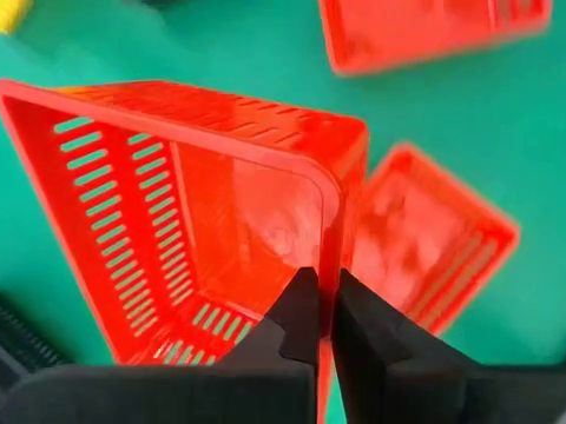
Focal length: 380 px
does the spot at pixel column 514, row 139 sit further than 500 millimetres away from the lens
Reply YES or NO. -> NO
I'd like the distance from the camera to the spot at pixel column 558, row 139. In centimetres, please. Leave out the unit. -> 32.0
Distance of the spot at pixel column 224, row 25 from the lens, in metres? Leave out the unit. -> 0.365
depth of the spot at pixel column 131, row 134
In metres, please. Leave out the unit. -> 0.159
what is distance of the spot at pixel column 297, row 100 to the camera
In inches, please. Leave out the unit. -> 14.1
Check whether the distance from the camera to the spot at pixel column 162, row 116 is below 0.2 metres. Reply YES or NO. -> YES
